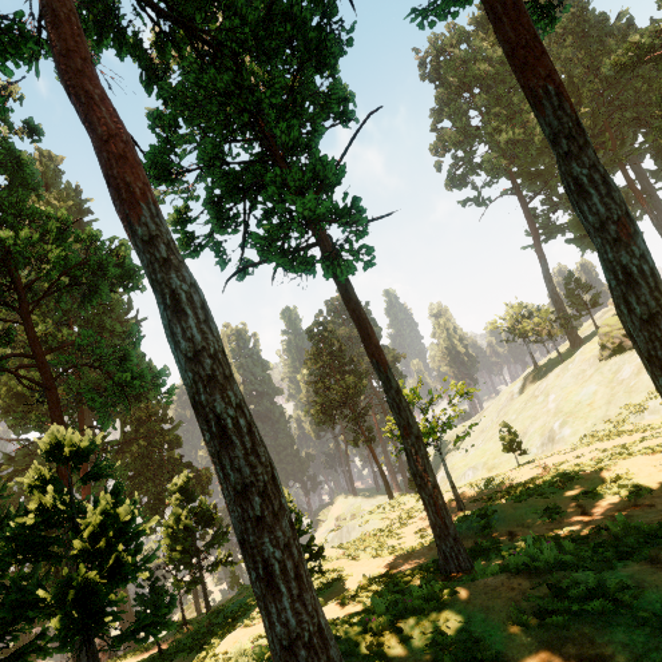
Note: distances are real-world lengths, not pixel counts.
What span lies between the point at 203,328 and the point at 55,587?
5537 millimetres

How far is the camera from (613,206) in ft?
25.2

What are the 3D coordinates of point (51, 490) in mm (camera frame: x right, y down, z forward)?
(-5459, 3113, 7820)

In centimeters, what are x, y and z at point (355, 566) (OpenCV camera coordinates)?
(87, 910, 1593)

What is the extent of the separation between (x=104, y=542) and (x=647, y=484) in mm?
13865

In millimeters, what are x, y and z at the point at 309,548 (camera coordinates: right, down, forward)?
(-733, 7067, 13308)

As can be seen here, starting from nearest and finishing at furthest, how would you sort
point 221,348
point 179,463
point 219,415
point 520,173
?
point 219,415, point 221,348, point 179,463, point 520,173

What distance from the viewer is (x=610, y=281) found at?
25.4 feet

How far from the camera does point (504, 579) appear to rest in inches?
279

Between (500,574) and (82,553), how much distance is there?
25.2 feet

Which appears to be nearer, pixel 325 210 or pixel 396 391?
pixel 325 210

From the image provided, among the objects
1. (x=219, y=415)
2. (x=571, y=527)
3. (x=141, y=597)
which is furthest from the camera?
(x=141, y=597)

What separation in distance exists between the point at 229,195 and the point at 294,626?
13.5m

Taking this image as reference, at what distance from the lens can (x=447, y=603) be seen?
6977 mm

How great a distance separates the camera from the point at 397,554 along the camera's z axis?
1584 cm

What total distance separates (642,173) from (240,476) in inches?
3382

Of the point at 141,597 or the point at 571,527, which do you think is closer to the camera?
the point at 571,527

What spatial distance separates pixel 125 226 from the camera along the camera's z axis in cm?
604

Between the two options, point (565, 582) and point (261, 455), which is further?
point (565, 582)

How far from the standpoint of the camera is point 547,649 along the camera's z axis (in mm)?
5508

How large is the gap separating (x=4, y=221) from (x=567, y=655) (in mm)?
23528

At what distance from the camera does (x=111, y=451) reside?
36745mm

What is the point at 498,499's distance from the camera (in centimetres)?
2206
